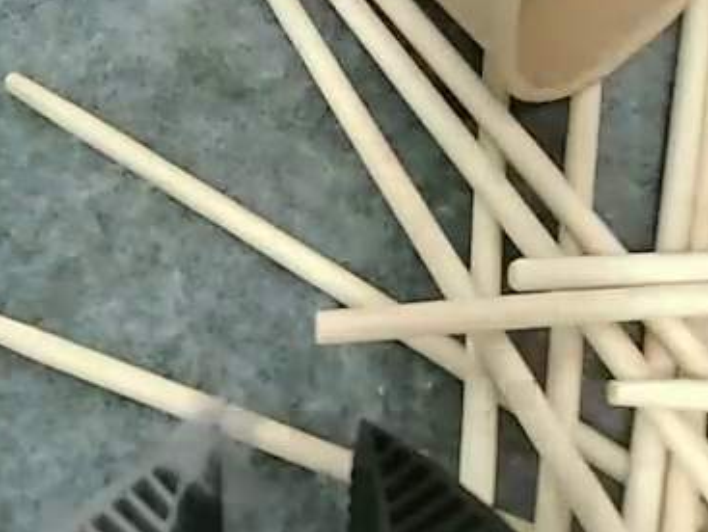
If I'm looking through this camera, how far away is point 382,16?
187 millimetres.

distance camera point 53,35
181 millimetres.

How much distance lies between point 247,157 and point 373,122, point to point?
26 millimetres.

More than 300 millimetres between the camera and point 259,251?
No.

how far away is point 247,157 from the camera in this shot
174 millimetres.

